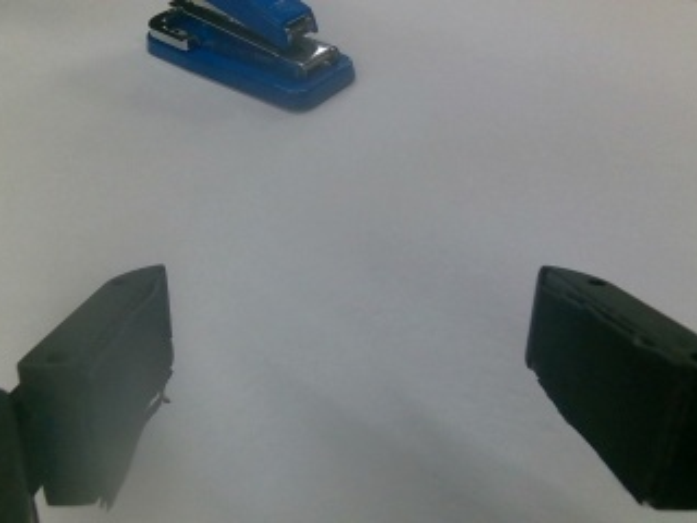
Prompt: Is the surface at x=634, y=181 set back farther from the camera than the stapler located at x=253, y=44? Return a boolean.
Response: False

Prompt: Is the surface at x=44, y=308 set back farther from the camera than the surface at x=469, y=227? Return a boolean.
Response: False

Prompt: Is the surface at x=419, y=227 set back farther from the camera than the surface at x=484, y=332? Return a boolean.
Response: True

